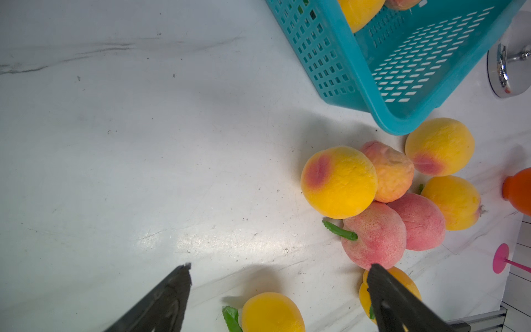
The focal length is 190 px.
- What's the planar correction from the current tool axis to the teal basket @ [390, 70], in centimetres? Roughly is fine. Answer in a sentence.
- In the tool frame, pointing the fingers straight at the teal basket @ [390, 70] calls for a shift of 14 cm right and 8 cm up.
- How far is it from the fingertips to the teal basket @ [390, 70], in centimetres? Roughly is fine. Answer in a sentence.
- From the fingertips, the distance to the teal basket @ [390, 70] comes to 25 cm.
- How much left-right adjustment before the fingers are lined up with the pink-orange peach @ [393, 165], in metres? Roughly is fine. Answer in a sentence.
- Centering the tool tip on the pink-orange peach @ [393, 165] calls for a sideways translation of 0.14 m right.
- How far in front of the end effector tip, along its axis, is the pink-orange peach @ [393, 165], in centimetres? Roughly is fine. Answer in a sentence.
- The gripper's remaining advance to be level with the pink-orange peach @ [393, 165] is 13 cm.
